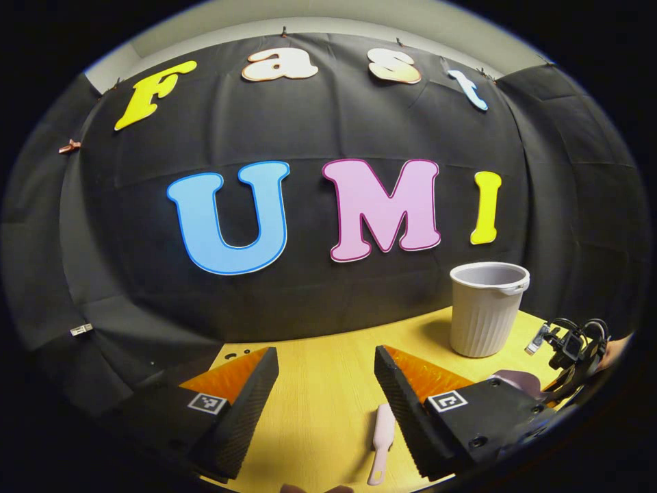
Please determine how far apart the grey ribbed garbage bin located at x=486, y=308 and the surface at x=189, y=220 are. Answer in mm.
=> The actual distance between the grey ribbed garbage bin located at x=486, y=308 and the surface at x=189, y=220 is close to 695 millimetres.
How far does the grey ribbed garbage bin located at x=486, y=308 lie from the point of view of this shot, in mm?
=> The grey ribbed garbage bin located at x=486, y=308 has a depth from the camera of 356 millimetres.
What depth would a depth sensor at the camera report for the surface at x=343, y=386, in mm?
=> Along the camera's viewing axis, the surface at x=343, y=386 is 357 millimetres out.
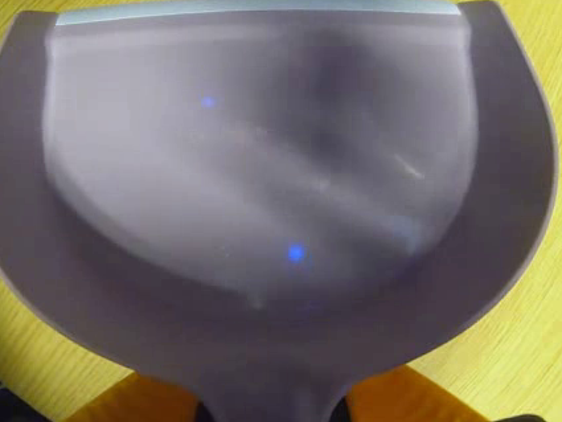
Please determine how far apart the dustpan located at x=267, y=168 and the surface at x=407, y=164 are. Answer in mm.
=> The actual distance between the dustpan located at x=267, y=168 and the surface at x=407, y=164 is close to 57 millimetres.
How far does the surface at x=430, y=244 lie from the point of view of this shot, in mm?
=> The surface at x=430, y=244 has a depth from the camera of 161 millimetres.
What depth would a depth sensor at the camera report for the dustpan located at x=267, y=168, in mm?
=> Along the camera's viewing axis, the dustpan located at x=267, y=168 is 166 millimetres out.
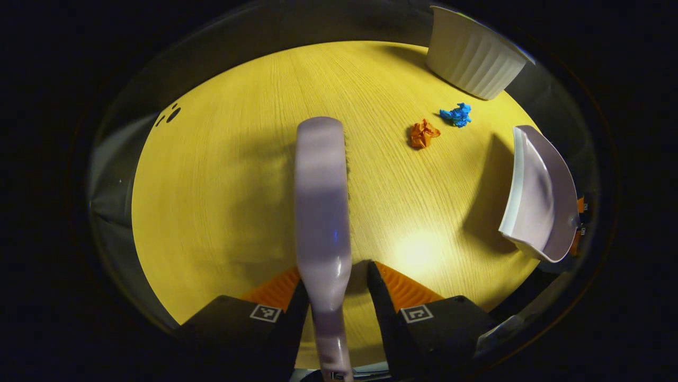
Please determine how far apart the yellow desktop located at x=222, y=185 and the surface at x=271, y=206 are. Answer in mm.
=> The actual distance between the yellow desktop located at x=222, y=185 and the surface at x=271, y=206 is close to 59 millimetres.
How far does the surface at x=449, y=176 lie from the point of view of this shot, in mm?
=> The surface at x=449, y=176 has a depth from the camera of 142 millimetres.
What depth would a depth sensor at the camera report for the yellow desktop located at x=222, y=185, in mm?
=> Along the camera's viewing axis, the yellow desktop located at x=222, y=185 is 136 millimetres out.
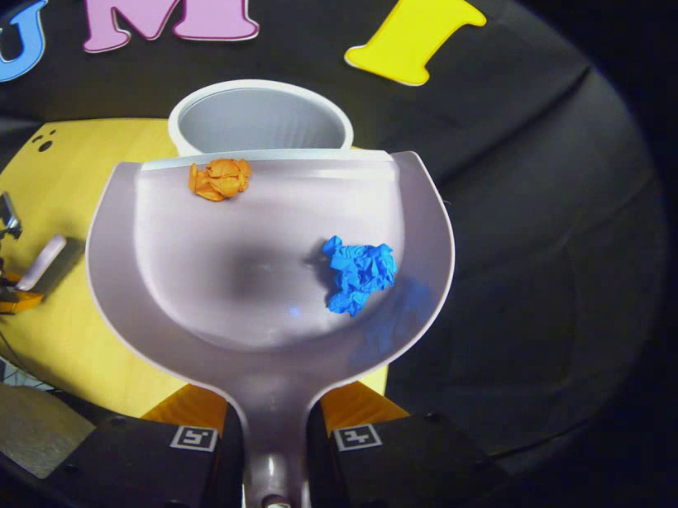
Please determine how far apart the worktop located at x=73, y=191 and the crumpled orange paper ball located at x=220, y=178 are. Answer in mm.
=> The actual distance between the worktop located at x=73, y=191 and the crumpled orange paper ball located at x=220, y=178 is close to 556 millimetres.
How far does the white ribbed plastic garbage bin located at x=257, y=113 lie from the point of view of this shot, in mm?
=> The white ribbed plastic garbage bin located at x=257, y=113 has a depth from the camera of 355 millimetres.
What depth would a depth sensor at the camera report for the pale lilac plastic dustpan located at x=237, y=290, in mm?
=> Along the camera's viewing axis, the pale lilac plastic dustpan located at x=237, y=290 is 150 millimetres out.
